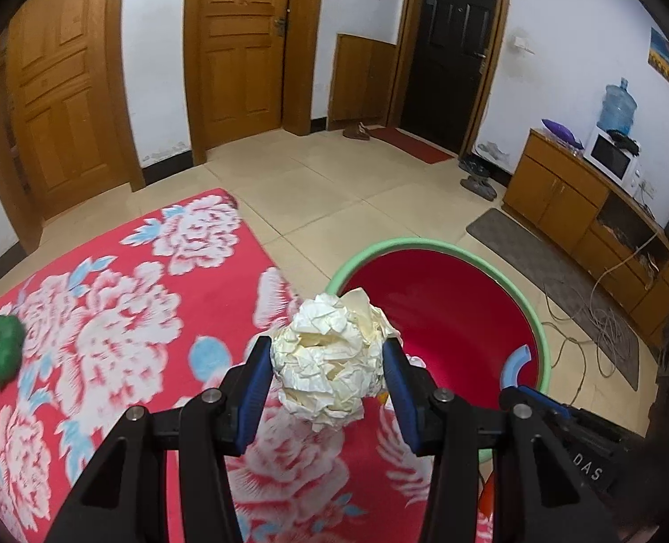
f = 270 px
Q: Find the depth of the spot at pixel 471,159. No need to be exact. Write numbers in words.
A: One hundred ninety-four centimetres.
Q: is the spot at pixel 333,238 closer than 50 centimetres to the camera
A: No.
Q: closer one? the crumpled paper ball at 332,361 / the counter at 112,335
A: The crumpled paper ball.
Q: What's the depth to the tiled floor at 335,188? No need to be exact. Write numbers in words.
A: One hundred forty-four centimetres.
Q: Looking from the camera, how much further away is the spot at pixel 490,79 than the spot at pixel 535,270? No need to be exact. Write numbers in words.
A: Thirty-four centimetres.
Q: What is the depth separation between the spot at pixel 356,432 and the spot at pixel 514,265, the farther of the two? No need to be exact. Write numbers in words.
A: Ninety-nine centimetres.
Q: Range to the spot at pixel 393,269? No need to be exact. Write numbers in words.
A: Thirty-one centimetres.
